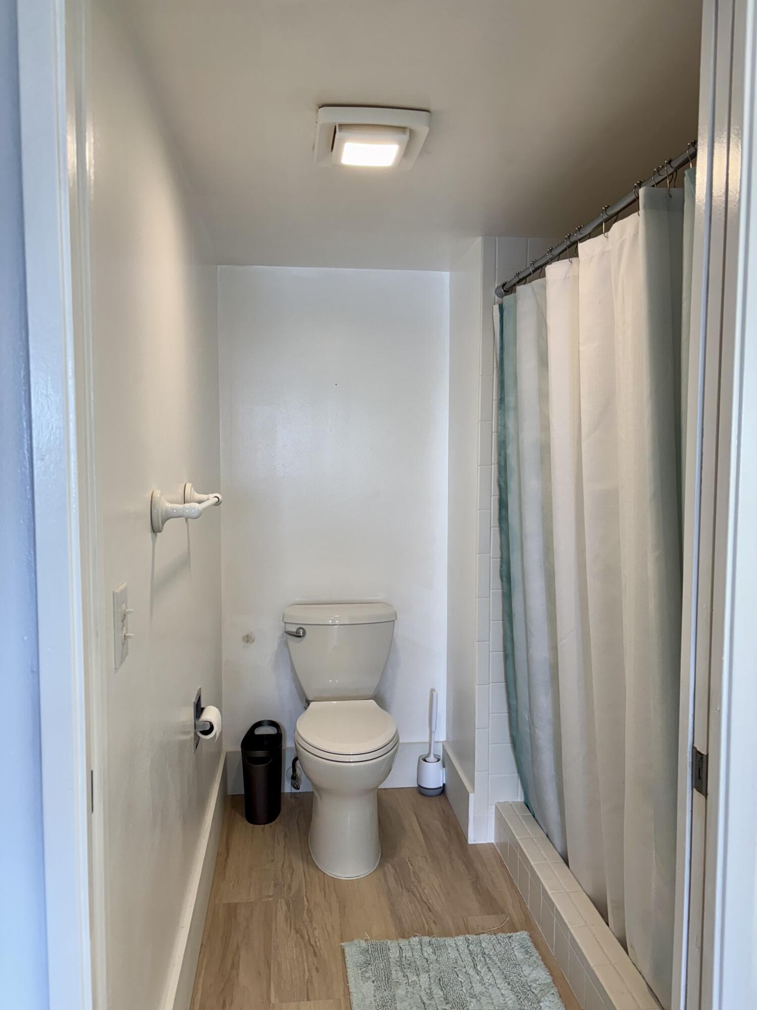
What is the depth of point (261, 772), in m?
2.85
